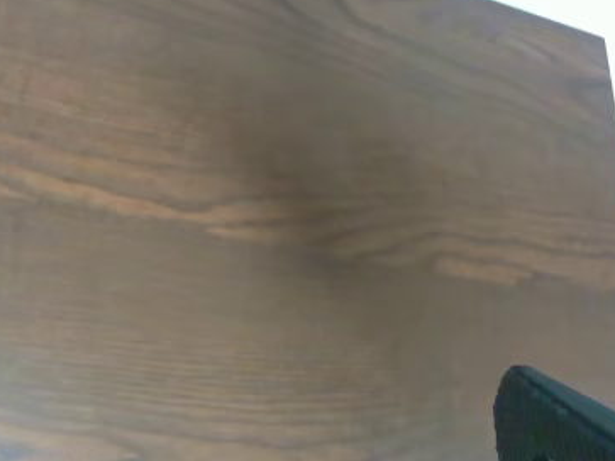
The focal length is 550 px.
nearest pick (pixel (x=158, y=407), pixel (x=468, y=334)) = pixel (x=158, y=407)
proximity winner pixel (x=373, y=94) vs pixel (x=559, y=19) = pixel (x=373, y=94)
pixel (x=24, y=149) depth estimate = 40.9 centimetres
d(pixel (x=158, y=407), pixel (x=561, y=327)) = 41.5 centimetres
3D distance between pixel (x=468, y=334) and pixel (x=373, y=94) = 25.3 centimetres
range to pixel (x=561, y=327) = 60.3 centimetres
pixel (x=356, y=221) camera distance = 53.0 centimetres
